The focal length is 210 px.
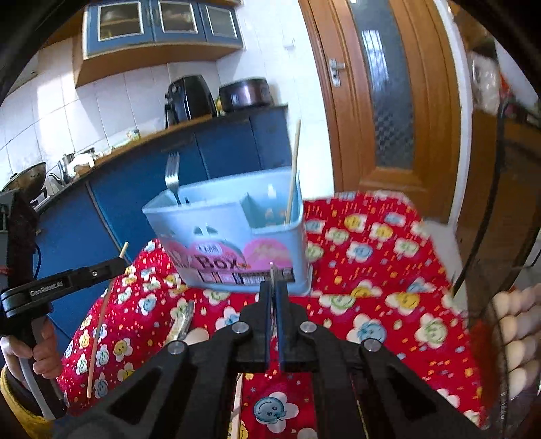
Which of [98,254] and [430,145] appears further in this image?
[430,145]

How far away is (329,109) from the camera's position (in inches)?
42.85

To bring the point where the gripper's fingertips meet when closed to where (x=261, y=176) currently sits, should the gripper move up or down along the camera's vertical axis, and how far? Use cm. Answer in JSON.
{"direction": "up", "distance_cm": 10.2}

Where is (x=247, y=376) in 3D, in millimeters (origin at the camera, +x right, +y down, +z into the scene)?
(-24, 138, 167)

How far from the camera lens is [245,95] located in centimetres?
100.6

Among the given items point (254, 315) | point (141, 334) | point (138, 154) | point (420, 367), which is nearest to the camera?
point (254, 315)

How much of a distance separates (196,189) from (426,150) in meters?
1.29

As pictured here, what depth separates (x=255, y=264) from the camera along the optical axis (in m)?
0.22

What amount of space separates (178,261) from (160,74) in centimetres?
135.4

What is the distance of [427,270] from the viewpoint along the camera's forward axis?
0.22 m

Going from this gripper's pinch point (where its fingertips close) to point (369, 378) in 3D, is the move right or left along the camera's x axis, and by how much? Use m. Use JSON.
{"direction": "right", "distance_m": 0.031}

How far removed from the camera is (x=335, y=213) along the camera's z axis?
0.37 meters

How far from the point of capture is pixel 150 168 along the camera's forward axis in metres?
0.60

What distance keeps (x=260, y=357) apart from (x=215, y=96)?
1.72 meters

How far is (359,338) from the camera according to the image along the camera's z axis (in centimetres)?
17.1

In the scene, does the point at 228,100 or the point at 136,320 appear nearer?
the point at 136,320

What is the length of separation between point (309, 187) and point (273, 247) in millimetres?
1397

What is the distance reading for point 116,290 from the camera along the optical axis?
0.31m

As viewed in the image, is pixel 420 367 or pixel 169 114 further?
pixel 169 114

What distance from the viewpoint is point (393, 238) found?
0.931 ft

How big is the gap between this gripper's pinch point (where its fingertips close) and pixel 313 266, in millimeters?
168

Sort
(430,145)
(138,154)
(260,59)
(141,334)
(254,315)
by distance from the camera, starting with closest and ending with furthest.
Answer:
1. (254,315)
2. (141,334)
3. (138,154)
4. (430,145)
5. (260,59)

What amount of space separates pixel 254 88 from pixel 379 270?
1193 mm

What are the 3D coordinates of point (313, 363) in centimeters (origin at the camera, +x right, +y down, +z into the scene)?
(1.6, 4.8, 6.6)

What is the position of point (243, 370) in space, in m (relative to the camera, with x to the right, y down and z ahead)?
(-0.010, 0.052, 0.066)

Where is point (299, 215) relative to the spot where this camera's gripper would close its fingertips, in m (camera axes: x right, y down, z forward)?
(0.026, -0.055, 0.072)

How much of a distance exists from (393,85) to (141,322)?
4.688 ft
